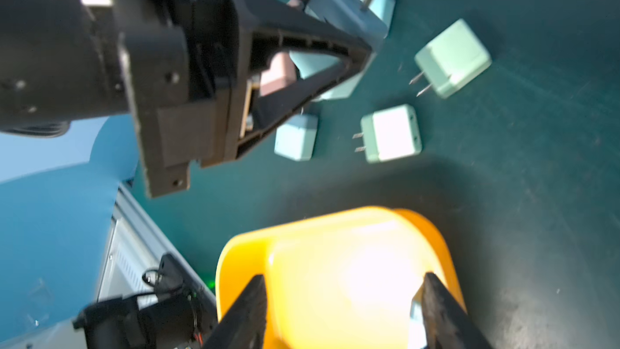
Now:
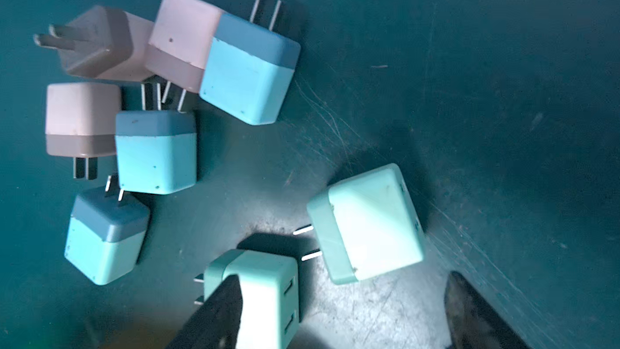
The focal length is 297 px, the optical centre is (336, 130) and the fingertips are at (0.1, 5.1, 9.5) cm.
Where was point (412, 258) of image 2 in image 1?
[483, 57]
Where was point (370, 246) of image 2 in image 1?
[456, 58]
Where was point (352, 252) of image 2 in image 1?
[444, 65]
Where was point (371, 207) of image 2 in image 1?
[453, 41]
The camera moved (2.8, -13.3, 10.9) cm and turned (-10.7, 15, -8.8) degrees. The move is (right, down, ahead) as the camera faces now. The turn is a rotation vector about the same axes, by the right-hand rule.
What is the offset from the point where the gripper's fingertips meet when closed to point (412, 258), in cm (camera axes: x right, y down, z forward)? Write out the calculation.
In image 1: (483, 57)
Lens distortion: small, but non-square pixels can throw off triangulation
Depth ≈ 12.7 cm
Right of the camera ≈ 3.3 cm
Down from the camera ≈ 5.1 cm
Offset = (right, down, depth) - fingertips = (3.3, 5.1, 12.7) - (0.1, 5.1, 9.5) = (3.2, 0.0, 3.2) cm
Between the fingers? no
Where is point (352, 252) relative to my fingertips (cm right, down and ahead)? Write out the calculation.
In image 1: (444, 65)
Lens distortion: small, but non-square pixels can throw off triangulation
Depth ≈ 13.3 cm
Right of the camera ≈ 0.7 cm
Down from the camera ≈ 5.1 cm
Offset = (right, down, depth) - fingertips = (0.7, 5.1, 13.3) - (0.1, 5.1, 9.5) = (0.6, 0.0, 3.8) cm
Between the fingers? no
